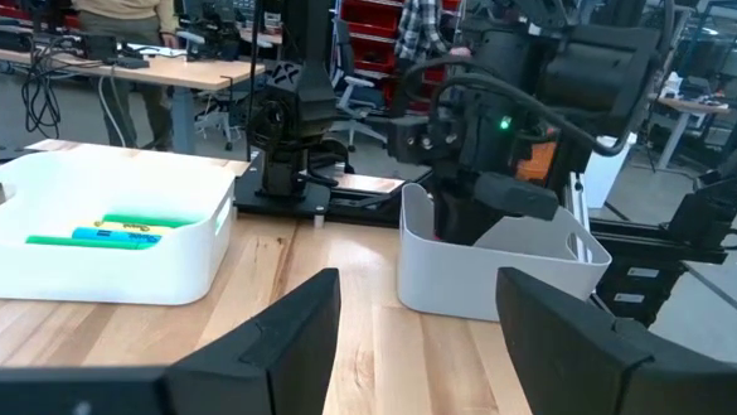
### Now find how far the surface at <719, 70> is from the surface at <576, 263>.
A. 3.093 m
B. 5.169 m
B. 5.169 m

### Based on this photo, what's the distance between the surface at <287, 332> and the surface at <570, 158>?
A. 0.515 m
B. 0.268 m
A. 0.515 m

### Tell me the distance between the camera and the surface at <719, 70>.
A. 2.016 m
B. 3.986 m
B. 3.986 m

